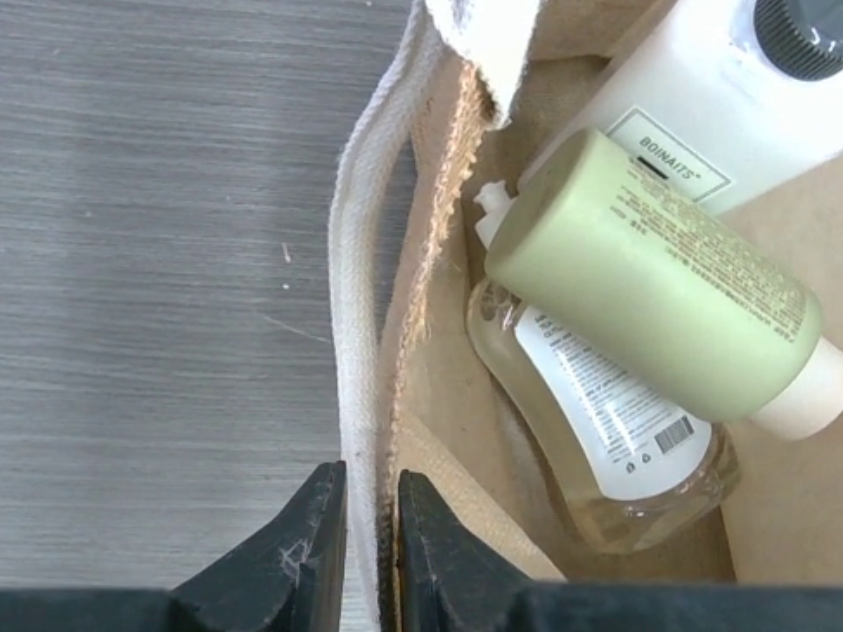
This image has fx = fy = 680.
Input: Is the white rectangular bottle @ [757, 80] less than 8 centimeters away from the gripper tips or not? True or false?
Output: False
